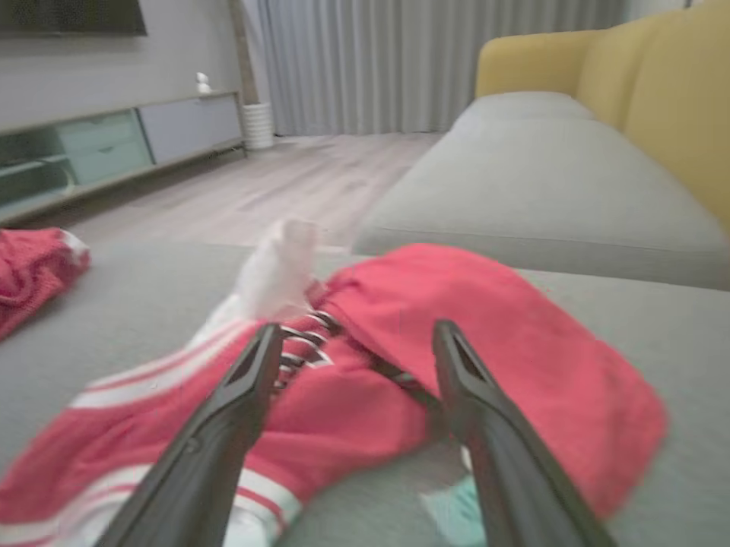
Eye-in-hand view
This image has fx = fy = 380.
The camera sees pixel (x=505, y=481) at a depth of 6 centimeters.
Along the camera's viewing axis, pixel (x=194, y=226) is 170 centimeters out.
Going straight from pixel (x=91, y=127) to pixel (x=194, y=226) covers 85 centimeters.
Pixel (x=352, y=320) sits 20 centimeters from the camera.
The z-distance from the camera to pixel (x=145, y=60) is 249 centimeters.
